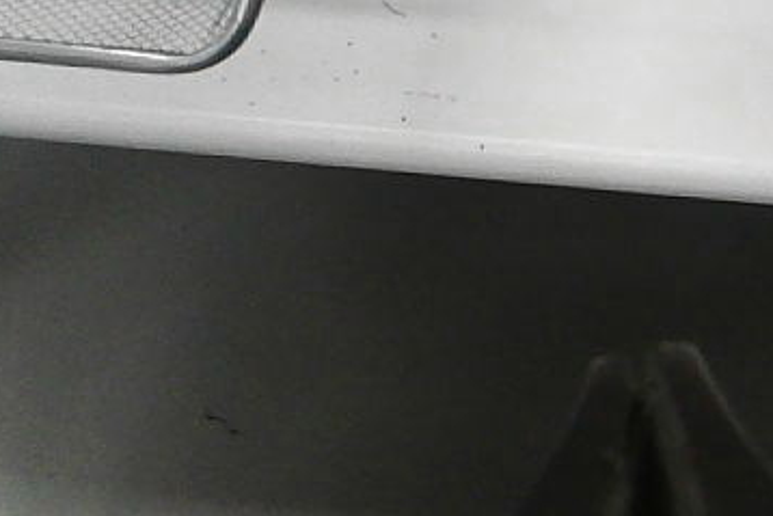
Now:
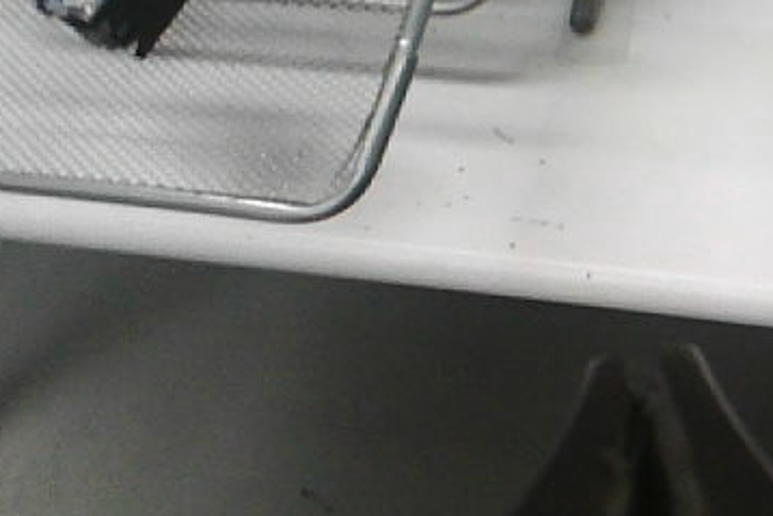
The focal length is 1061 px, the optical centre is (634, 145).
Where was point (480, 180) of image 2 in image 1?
[370, 52]
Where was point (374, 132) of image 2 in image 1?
out of view
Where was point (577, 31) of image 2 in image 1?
out of view
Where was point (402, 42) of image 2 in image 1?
out of view
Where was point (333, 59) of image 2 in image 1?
out of view
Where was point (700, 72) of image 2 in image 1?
out of view
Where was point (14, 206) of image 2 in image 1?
out of view
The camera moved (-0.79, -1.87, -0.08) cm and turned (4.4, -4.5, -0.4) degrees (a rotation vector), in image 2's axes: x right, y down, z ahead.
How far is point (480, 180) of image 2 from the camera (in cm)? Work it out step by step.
Match in image 1: (370, 52)
Lens distortion: small
Without the rotation = (370, 52) rotated by (-4.4, 4.5, 0.4) degrees = (458, 133)
Parallax in y = 133 - 180 = -47 px
Pixels from centre = 133 - 145 = -12 px
Depth = (focal length · move down - pixels from centre · move ahead) / parallax = (1061 · (-1.87) - (-12) · (-0.08)) / (-47) = (-1984.07 - 0.96) / (-47) = -1985.03 / (-47) = 42.2 cm
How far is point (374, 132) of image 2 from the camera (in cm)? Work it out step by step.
Match in image 1: out of view, so can't triangulate
Depth by eye ≈ 29.9 cm
